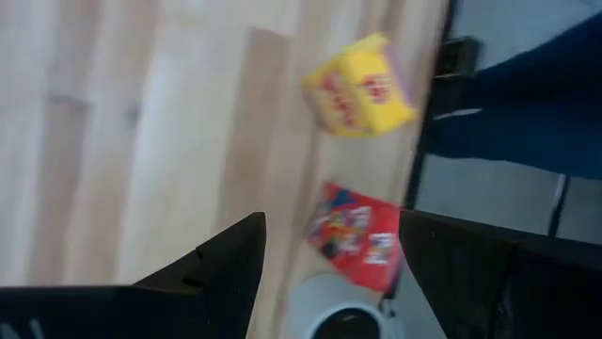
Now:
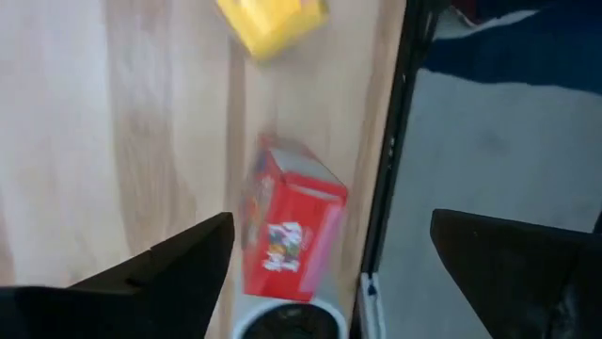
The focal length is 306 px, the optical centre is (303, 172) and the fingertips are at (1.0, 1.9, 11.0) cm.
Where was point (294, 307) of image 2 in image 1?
[349, 313]
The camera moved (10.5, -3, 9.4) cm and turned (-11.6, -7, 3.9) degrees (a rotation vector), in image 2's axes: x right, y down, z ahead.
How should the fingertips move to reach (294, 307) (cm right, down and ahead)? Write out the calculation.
In image 1: (349, 313)
Lens distortion: small
Corrected for the turn = (349, 313) rotated by (11.6, 7, -3.9) degrees = (391, 242)
Parallax in x = 391 - 294 = 97 px
Pixels from centre = 391 - 303 = 88 px
Depth = (focal length * move right - pixels from centre * move ahead) / parallax = (306 * 10.5 - 88 * 9.4) / 97 = (3213 - 827.2) / 97 = 2385.8 / 97 = 24.6 cm
Right of the camera = (x - centre x) * depth / focal length = (294 - 303) * 24.6 / 306 = -0.7 cm
Down from the camera = (y - centre y) * depth / focal length = (307 - 172) * 24.6 / 306 = 10.9 cm
From the fingertips = (right, down, depth) - fingertips = (-0.7, 10.9, 24.6) - (1.0, 1.9, 11.0) = (-1.7, 9.0, 13.6) cm
Between the fingers? no
